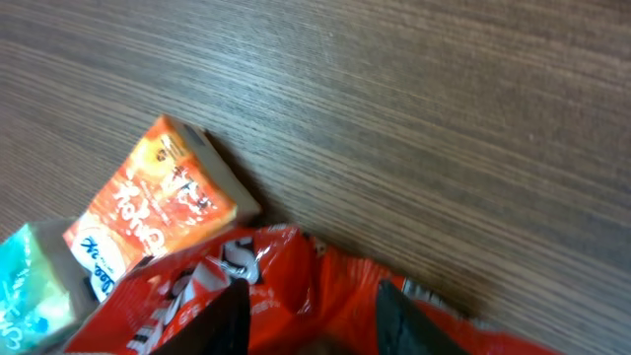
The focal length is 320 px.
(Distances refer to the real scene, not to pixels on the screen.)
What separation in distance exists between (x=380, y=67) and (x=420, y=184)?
0.050m

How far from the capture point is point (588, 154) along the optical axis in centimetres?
11.1

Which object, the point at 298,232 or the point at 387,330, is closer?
the point at 387,330

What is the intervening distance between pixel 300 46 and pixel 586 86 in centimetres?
10.8

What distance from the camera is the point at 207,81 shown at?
15.2 centimetres

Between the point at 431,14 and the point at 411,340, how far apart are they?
0.388 feet

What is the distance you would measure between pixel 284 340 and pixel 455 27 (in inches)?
5.14

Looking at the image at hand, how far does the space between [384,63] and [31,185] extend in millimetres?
202

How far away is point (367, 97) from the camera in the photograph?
131mm

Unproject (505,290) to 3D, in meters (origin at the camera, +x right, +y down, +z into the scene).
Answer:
(0.071, 0.042, 0.116)

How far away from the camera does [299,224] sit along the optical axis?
138 mm

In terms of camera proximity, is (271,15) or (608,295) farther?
(271,15)

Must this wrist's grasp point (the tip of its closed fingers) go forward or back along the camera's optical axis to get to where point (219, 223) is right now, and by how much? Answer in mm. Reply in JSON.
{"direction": "forward", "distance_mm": 21}

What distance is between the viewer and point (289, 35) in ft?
0.463

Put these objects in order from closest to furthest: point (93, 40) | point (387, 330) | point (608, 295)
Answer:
1. point (387, 330)
2. point (608, 295)
3. point (93, 40)

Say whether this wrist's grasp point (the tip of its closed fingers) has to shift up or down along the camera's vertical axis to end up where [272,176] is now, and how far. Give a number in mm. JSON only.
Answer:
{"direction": "up", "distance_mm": 35}

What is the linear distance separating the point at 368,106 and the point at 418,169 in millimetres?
32

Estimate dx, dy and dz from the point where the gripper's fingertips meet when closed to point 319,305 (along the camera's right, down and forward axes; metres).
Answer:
(0.003, 0.009, 0.013)

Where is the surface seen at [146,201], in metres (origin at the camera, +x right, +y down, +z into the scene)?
(-0.063, 0.010, 0.120)

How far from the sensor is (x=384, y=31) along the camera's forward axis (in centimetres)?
13.0

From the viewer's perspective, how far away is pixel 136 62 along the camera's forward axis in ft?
0.534

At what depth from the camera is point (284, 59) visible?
141 mm

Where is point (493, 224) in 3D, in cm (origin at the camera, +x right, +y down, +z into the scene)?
(6.7, 1.8, 11.8)

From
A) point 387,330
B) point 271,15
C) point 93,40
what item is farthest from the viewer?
point 93,40

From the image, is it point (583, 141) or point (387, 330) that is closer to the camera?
point (387, 330)

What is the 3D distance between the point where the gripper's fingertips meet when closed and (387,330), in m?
0.025

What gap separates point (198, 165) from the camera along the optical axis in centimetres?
12.0
